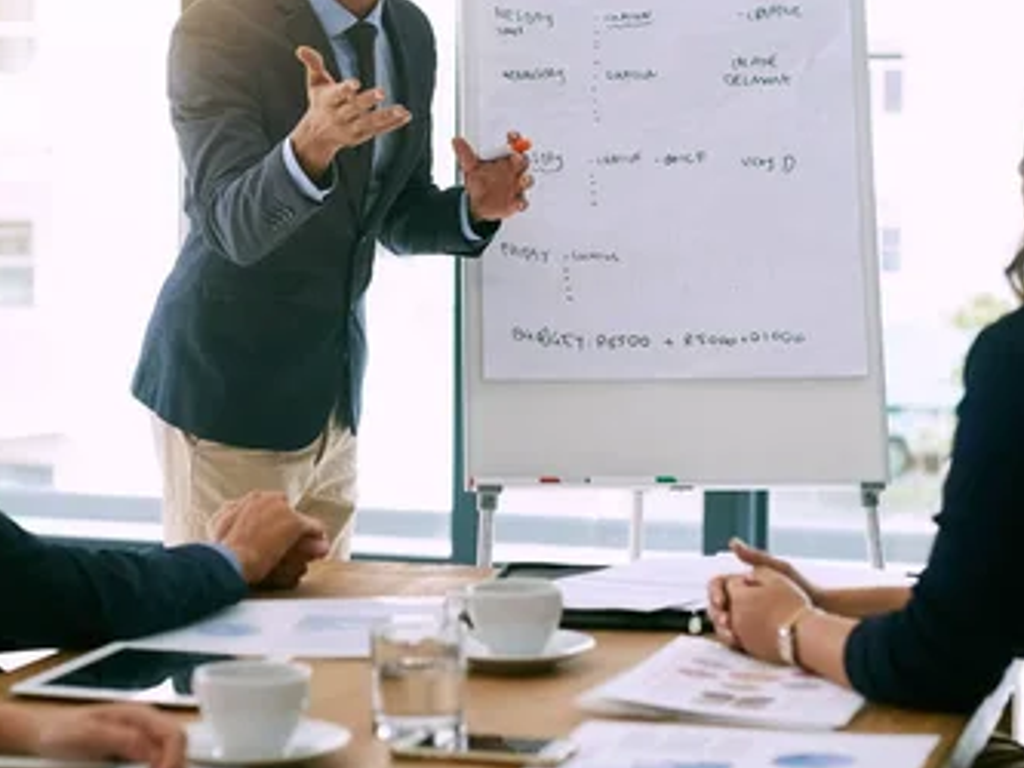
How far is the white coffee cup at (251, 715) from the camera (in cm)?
138.1
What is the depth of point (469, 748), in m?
1.44
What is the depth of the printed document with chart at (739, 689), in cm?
164.0
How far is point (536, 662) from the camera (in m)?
1.76
